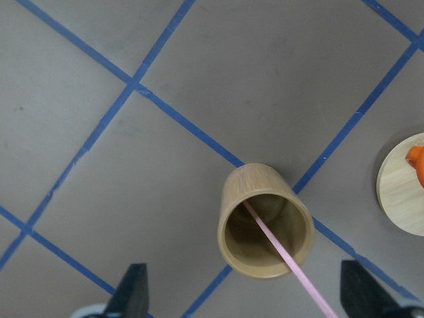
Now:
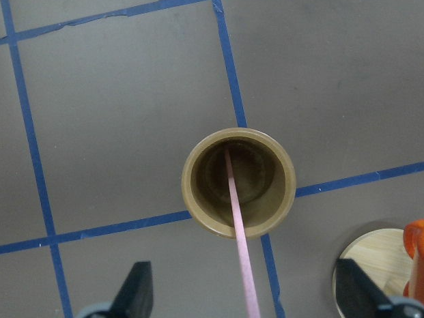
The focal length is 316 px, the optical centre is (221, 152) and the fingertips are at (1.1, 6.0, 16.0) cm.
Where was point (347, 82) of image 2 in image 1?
[282, 65]
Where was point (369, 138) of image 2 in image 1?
[331, 92]
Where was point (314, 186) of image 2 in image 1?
[319, 159]
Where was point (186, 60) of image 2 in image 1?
[155, 146]
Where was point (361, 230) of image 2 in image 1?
[378, 162]
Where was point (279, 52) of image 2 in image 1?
[215, 85]
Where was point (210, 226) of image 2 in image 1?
[270, 274]
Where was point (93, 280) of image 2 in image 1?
out of view
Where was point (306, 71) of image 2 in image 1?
[245, 82]
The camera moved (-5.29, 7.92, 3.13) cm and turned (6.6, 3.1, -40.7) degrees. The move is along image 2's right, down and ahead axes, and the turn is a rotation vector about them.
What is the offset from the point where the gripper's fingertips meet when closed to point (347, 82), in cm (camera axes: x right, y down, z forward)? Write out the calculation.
Same point in image 1: (282, 65)
Lens distortion: small
Corrected for the turn = (282, 65) rotated by (-6.6, -3.1, 40.7) degrees = (293, 154)
Disparity in y = 154 - 82 = 72 px
Pixels from centre = 154 - 152 = 2 px
Depth = (focal length * move down - pixels from centre * move ahead) / disparity = (316 * 7.92 - 2 * 3.13) / 72 = (2502.72 - 6.26) / 72 = 2496.46 / 72 = 34.7 cm
Right of the camera = (x - centre x) * depth / focal length = (347 - 221) * 34.7 / 316 = 13.8 cm
Down from the camera = (y - centre y) * depth / focal length = (82 - 152) * 34.7 / 316 = -7.7 cm
Offset = (right, down, depth) - fingertips = (13.8, -7.7, 34.7) - (1.1, 6.0, 16.0) = (12.7, -13.7, 18.7) cm
Would closing now pinch that exact spot? no
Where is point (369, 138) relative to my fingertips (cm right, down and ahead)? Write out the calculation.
Same point in image 1: (331, 92)
Lens distortion: small
Corrected for the turn = (331, 92) rotated by (-6.6, -3.1, 40.7) degrees = (313, 205)
Disparity in y = 205 - 138 = 67 px
Pixels from centre = 205 - 152 = 53 px
Depth = (focal length * move down - pixels from centre * move ahead) / disparity = (316 * 7.92 - 53 * 3.13) / 67 = (2502.72 - 165.89) / 67 = 2336.83 / 67 = 34.9 cm
Right of the camera = (x - centre x) * depth / focal length = (369 - 221) * 34.9 / 316 = 16.3 cm
Down from the camera = (y - centre y) * depth / focal length = (138 - 152) * 34.9 / 316 = -1.5 cm
Offset = (right, down, depth) - fingertips = (16.3, -1.5, 34.9) - (1.1, 6.0, 16.0) = (15.2, -7.5, 18.9) cm
Would closing now pinch that exact spot? no
